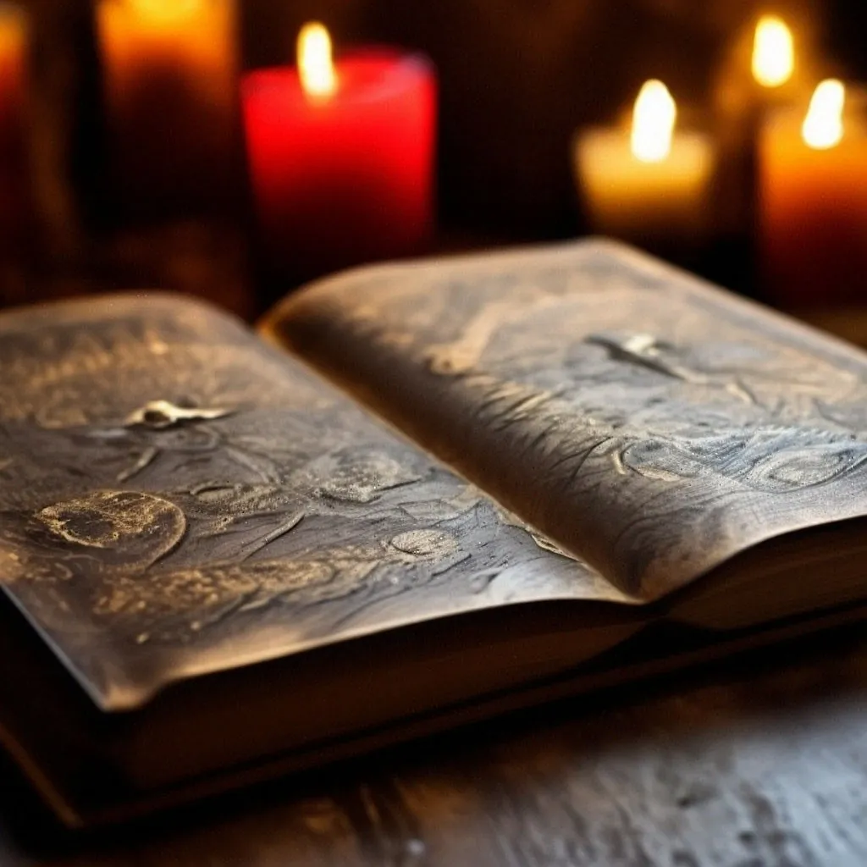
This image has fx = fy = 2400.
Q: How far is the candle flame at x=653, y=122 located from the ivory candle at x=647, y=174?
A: 21 millimeters
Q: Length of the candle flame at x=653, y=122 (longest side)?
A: 33 millimeters
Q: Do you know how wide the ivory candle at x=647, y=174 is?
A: 62 millimeters
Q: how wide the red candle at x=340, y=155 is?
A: 74 millimeters
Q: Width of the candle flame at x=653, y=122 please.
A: 17 millimeters
